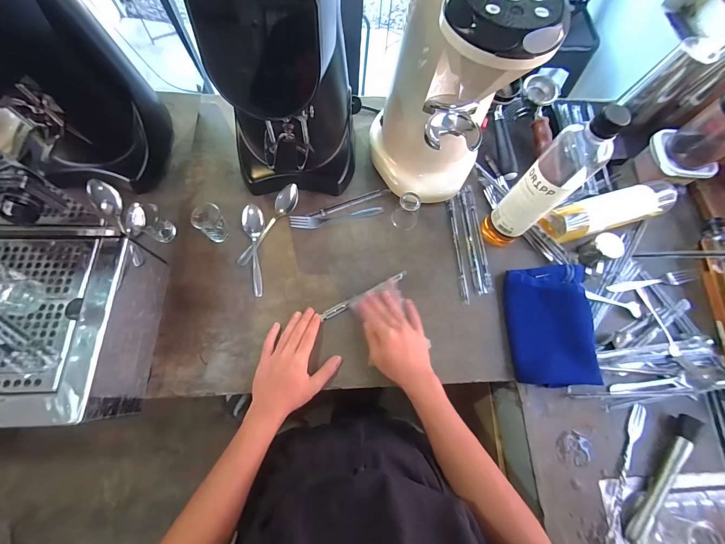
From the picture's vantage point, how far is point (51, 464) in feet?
3.843

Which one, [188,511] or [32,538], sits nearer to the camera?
[188,511]

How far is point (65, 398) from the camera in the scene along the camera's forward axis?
1.067 ft

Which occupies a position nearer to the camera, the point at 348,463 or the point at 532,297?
the point at 348,463

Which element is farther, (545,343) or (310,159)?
(310,159)

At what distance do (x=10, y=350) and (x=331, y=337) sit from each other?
1.217 ft

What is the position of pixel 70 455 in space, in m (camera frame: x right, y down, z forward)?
(-1.098, 0.692, 1.178)

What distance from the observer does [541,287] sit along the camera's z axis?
0.524m

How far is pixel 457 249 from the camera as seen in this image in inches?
22.61

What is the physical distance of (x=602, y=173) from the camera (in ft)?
2.011

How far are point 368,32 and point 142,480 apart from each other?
2142 millimetres

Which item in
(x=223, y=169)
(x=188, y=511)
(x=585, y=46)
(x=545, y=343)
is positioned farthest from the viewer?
(x=585, y=46)

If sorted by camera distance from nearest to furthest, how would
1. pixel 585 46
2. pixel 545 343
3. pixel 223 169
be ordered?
pixel 545 343 < pixel 223 169 < pixel 585 46

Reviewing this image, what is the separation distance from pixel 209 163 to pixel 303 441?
0.530m

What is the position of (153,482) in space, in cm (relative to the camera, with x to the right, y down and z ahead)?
(-77.0, 77.6, 115.4)

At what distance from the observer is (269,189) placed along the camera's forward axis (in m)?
0.573

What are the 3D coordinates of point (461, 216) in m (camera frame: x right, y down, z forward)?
(0.188, -0.106, 0.596)

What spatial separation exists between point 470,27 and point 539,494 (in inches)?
23.31

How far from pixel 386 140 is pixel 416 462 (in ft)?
1.677

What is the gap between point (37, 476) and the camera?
1.156 metres

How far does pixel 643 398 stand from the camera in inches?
19.79

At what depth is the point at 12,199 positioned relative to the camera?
29.6 cm

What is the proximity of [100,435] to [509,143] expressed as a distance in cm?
160.8
